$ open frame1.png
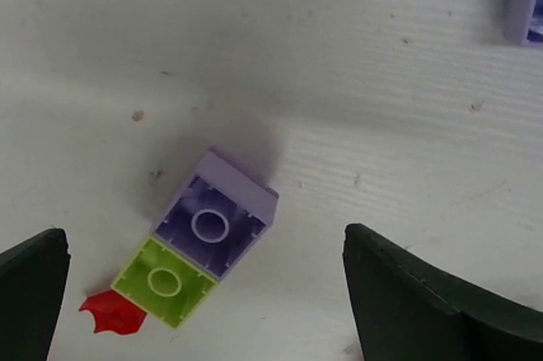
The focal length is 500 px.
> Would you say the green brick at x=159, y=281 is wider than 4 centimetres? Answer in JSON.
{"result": false}
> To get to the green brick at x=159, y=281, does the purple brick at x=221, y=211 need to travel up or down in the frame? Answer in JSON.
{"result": "down"}
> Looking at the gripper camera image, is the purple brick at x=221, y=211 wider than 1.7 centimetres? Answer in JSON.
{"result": true}
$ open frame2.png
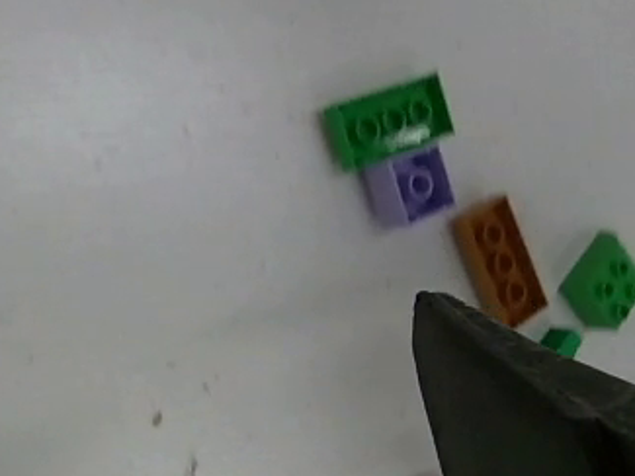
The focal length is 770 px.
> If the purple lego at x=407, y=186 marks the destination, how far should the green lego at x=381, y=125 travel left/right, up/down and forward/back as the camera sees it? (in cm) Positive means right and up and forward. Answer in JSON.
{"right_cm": 1.0, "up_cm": -2.9, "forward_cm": -0.9}
